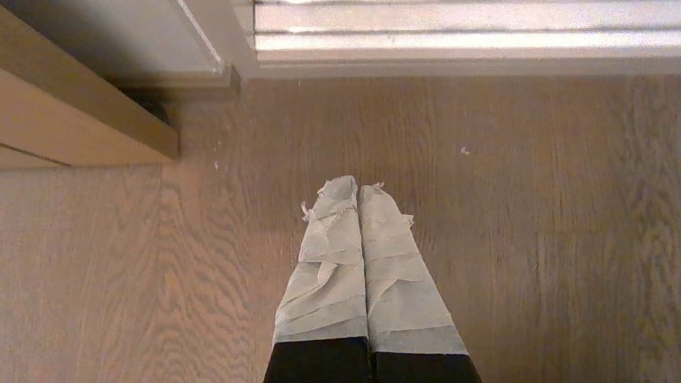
### Which one is farther, camera-wise: pixel (x=592, y=239) or pixel (x=116, y=63)? Reply in plain English.
My answer is pixel (x=592, y=239).

### Range to pixel (x=185, y=17)? Reply in plain English.
Roughly 439mm.

### Range to pixel (x=297, y=227)? Reply in plain English.
It's 593mm away.

### How far from the camera would you say pixel (x=61, y=232) is? Reply in plain English.
Close to 587mm.

### the depth at pixel (x=49, y=247)? Reply in plain English.
Approximately 584mm.

